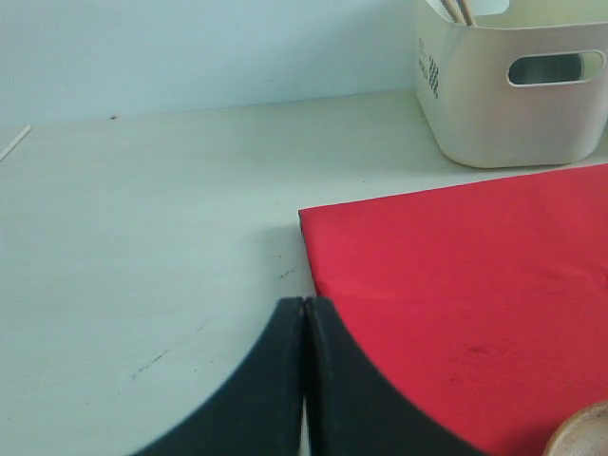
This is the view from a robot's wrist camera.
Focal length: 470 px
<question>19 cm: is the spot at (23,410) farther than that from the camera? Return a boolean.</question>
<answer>true</answer>
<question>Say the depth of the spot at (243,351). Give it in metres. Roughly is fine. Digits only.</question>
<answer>0.32</answer>
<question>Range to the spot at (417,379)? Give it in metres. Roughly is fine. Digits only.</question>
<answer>0.28</answer>
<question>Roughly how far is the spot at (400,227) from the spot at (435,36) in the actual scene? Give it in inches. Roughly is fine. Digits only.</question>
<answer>8</answer>
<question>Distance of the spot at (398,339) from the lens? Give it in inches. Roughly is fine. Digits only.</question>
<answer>12</answer>
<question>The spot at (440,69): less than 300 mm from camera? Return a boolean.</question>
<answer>false</answer>
